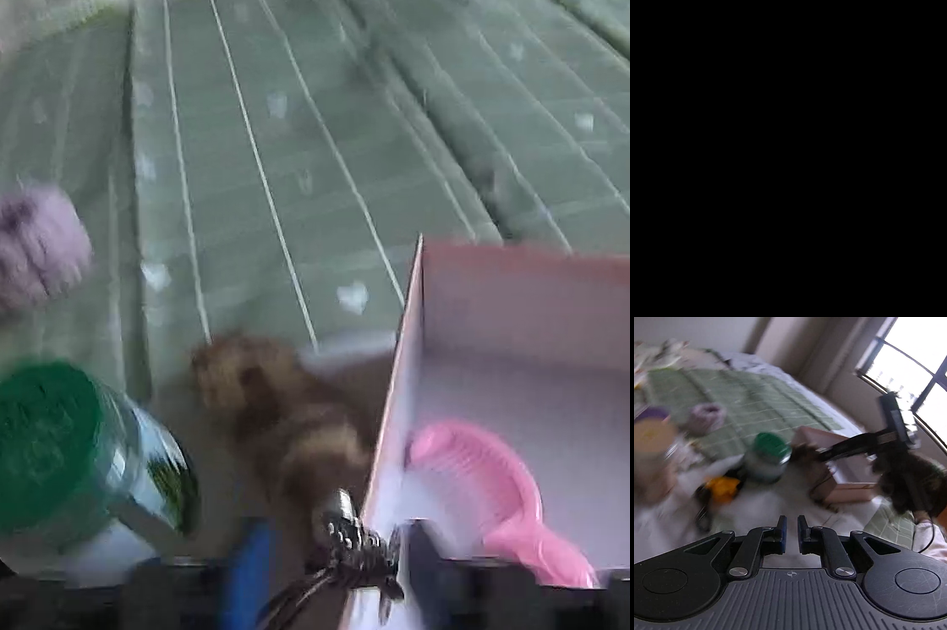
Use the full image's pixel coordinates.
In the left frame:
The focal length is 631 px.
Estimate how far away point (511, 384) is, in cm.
25.7
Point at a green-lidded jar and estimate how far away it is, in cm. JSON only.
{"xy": [52, 457], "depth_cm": 17.7}
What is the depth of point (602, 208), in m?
0.310
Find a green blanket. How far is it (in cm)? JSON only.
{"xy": [408, 93], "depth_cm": 38.5}
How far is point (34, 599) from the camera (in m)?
0.076
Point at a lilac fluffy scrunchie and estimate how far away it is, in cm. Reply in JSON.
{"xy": [18, 245], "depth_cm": 28.2}
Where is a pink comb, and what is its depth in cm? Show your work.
Pixel: (501, 490)
Endpoints: (477, 531), (535, 482)
Size in the image = sqrt((535 - 477)^2 + (531 - 482)^2) = 76 px
True size ≈ 2.8 cm
Depth = focal length * true size / size in the image = 631 * 2.8 / 76 = 23.2 cm
